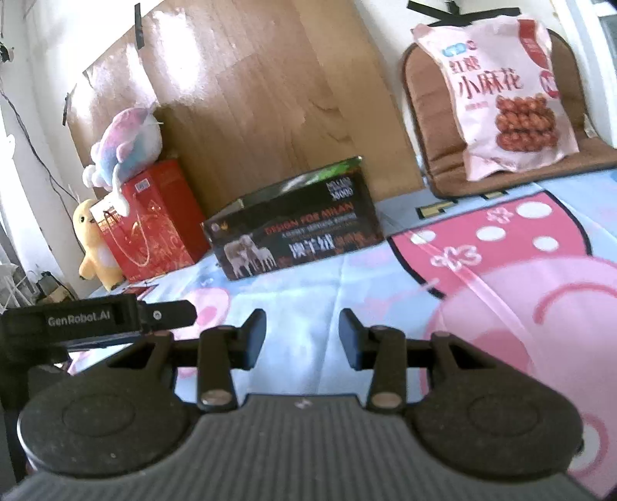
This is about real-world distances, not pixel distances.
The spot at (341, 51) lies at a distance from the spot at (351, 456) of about forty-seven centimetres.
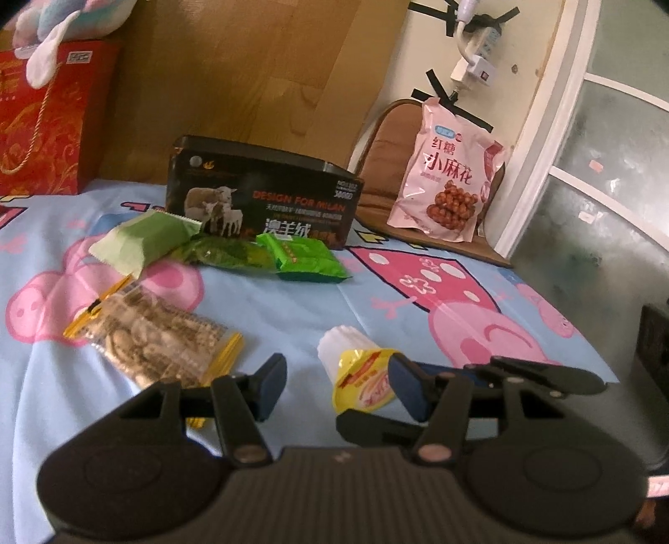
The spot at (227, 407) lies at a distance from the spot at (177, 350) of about eight centimetres.
